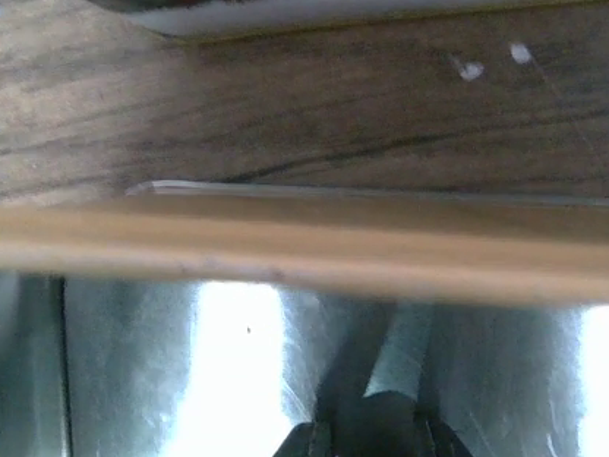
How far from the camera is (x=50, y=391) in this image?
101mm

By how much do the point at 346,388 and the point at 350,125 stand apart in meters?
0.045

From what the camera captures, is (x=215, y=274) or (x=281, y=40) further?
(x=281, y=40)

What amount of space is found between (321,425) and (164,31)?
0.067 meters

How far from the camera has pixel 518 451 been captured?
94mm

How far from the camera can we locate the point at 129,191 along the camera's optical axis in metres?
0.102

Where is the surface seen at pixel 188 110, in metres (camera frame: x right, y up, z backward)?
(-0.019, 0.020, -0.099)

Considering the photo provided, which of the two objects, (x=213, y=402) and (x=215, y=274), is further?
(x=213, y=402)

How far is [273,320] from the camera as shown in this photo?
98mm

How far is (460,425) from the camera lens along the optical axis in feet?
0.312

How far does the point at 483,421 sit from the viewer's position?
0.094 metres

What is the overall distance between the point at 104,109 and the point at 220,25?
1.06 inches

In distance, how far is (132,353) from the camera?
4.06 inches

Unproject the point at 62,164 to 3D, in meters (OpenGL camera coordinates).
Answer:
(-0.042, 0.011, -0.104)

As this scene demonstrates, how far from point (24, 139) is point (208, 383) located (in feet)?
0.175

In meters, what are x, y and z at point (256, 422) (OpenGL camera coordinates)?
(-0.008, -0.035, -0.101)

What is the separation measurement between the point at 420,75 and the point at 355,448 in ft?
0.212

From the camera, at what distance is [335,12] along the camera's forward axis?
0.279 ft

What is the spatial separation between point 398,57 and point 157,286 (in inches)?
2.19

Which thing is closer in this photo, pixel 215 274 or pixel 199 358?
pixel 215 274

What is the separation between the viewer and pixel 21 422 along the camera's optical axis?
0.092m
